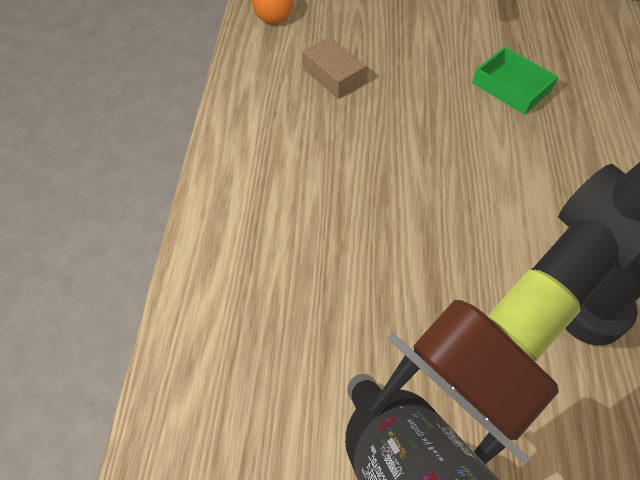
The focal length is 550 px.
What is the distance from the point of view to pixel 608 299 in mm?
530

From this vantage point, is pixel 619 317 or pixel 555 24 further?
pixel 555 24

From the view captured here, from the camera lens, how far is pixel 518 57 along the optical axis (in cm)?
78.9

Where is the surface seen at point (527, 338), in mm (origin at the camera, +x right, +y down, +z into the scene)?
(143, 68, 376)

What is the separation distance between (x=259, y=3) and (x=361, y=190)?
0.35m

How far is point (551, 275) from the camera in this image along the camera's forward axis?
385 millimetres

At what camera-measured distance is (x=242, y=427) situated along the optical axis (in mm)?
538

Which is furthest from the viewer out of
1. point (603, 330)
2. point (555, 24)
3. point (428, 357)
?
point (555, 24)

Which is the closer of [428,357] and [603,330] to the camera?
[428,357]

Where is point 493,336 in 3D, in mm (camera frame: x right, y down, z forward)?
(117, 65, 371)

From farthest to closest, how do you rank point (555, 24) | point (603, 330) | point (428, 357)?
1. point (555, 24)
2. point (603, 330)
3. point (428, 357)

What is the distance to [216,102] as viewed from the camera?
77.8cm

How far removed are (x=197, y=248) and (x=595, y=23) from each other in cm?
71.4

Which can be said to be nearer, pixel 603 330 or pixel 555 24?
pixel 603 330

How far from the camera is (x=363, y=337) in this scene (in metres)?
0.59

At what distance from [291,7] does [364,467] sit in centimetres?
70.5

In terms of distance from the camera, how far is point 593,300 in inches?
21.60

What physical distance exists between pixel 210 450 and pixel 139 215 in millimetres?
1242

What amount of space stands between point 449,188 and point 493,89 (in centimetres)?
18.7

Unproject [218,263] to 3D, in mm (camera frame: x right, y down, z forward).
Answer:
(-117, 27, 637)

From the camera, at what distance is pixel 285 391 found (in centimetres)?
55.6

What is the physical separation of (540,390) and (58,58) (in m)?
2.15

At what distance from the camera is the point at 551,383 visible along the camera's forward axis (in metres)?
0.38
